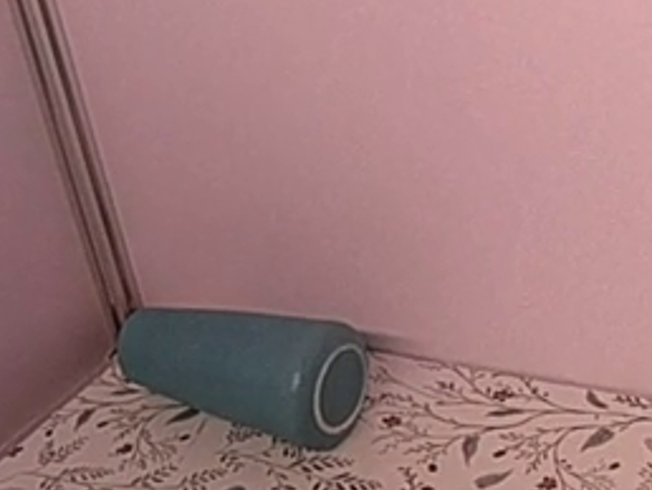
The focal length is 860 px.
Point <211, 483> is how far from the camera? About 0.637 m.
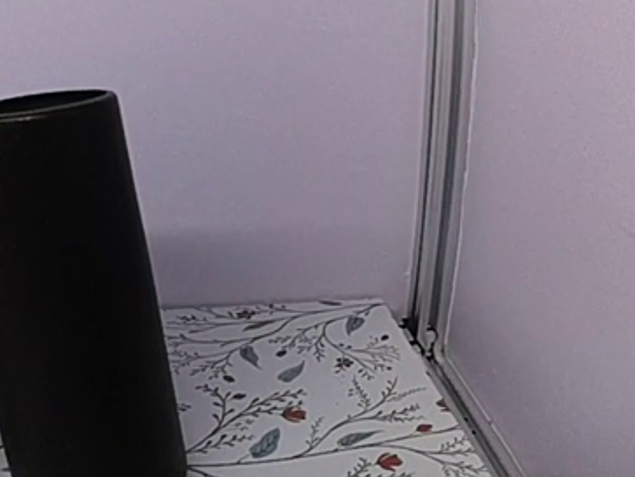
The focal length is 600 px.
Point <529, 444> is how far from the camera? About 0.385 m.
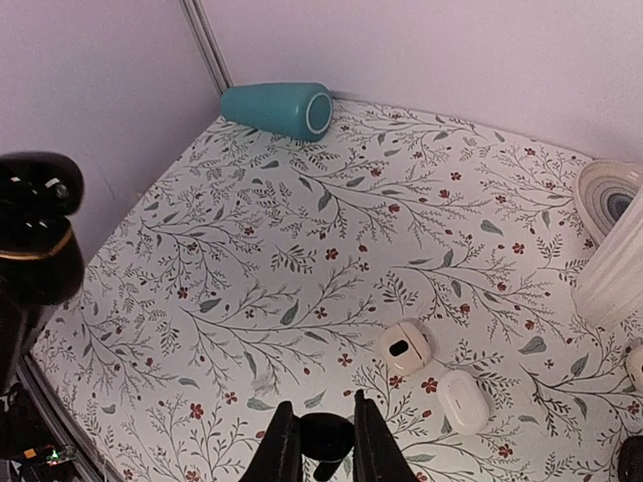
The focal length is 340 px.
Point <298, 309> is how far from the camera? About 0.389 m.
